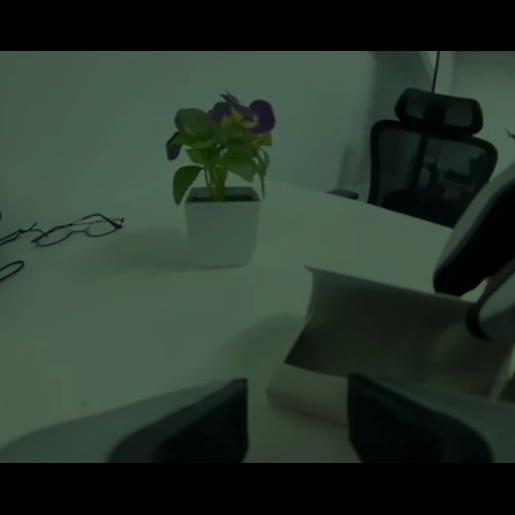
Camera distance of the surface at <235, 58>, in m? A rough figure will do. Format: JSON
{"estimate_m": 0.45}
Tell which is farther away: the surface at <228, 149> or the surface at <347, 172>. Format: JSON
{"estimate": "surface at <347, 172>"}
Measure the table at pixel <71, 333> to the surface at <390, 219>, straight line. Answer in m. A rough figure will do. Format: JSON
{"estimate_m": 0.46}
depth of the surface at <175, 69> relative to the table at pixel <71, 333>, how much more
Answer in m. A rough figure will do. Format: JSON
{"estimate_m": 0.22}
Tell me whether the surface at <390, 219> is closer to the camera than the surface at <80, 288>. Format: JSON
{"estimate": false}
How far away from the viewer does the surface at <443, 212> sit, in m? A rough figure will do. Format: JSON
{"estimate_m": 0.75}
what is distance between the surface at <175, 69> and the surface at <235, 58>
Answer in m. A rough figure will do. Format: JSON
{"estimate_m": 0.15}
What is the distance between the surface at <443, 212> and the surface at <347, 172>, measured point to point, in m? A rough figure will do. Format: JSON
{"estimate_m": 0.46}
